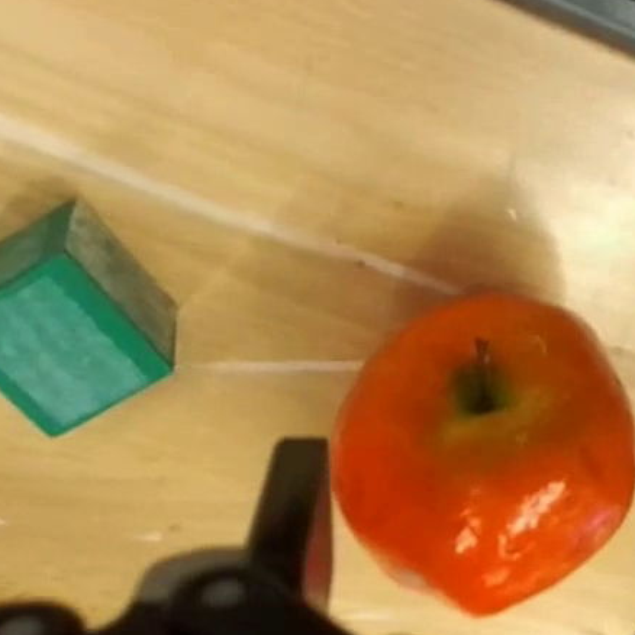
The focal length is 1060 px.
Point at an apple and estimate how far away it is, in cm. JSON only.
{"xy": [483, 454], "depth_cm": 24.2}
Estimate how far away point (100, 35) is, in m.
0.234
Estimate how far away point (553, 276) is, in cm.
29.1
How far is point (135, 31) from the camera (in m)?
0.235
